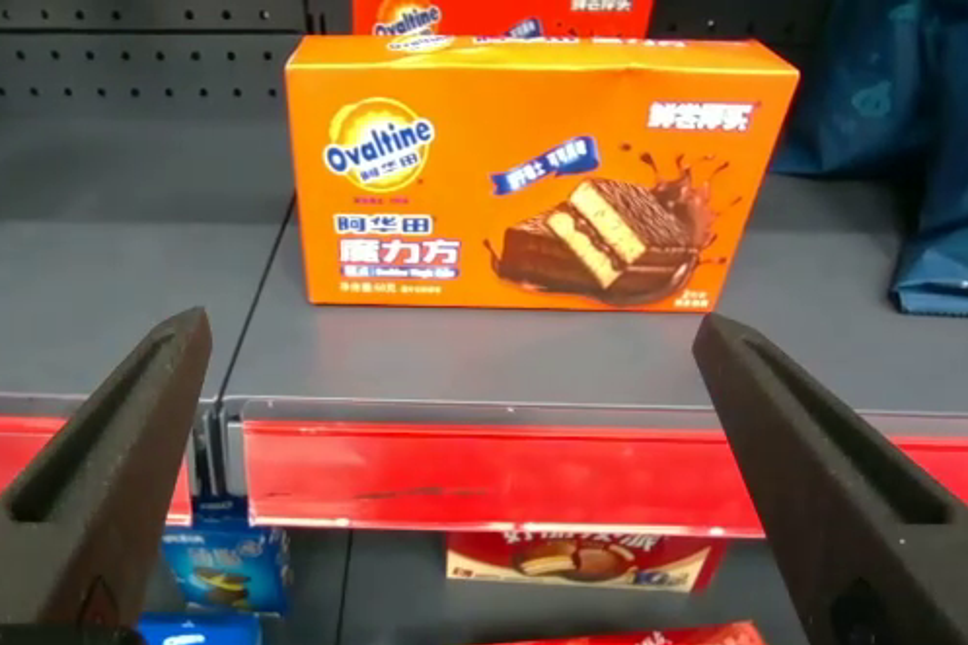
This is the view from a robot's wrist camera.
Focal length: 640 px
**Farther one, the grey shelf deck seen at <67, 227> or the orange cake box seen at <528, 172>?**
grey shelf deck

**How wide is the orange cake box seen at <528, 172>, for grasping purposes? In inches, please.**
4.1

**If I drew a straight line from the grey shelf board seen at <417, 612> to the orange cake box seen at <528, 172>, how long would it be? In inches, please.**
20.0

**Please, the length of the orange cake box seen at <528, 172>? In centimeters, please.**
17.6

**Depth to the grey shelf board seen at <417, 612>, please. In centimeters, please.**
62.9

